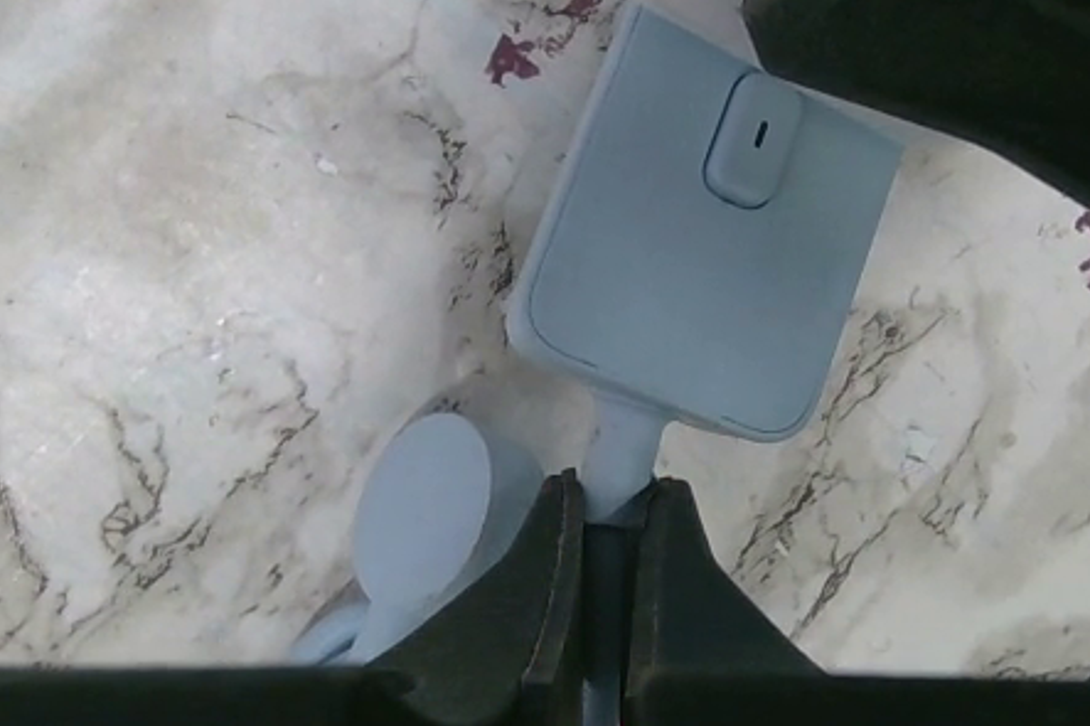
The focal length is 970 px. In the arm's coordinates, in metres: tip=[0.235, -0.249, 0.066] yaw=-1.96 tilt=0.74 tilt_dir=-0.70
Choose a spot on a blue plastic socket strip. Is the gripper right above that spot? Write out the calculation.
Blue plastic socket strip: pixel (697, 269)
Where the gripper would land: (567, 428)
Error right in the picture ≈ 0.006 m
Error up in the picture ≈ 0.036 m
Picture right, in the arm's axes = (cos(yaw), sin(yaw)) = (cos(-1.96), sin(-1.96)) = (-0.379, -0.925)
Picture up, in the arm's axes = (-sin(yaw), cos(yaw)) = (0.925, -0.379)
Move = error right × picture right + error up × picture up = 0.006 × (-0.379, -0.925) + 0.036 × (0.925, -0.379) = (0.031, -0.019) m
Goal = tip + move = (0.235, -0.249) + (0.031, -0.019) = (0.266, -0.268) m
Distance to move = √(0.031² + (-0.019)²) = 0.036 m
Lined up (within 0.02 m)? 0.036 ≥ 0.02, so no
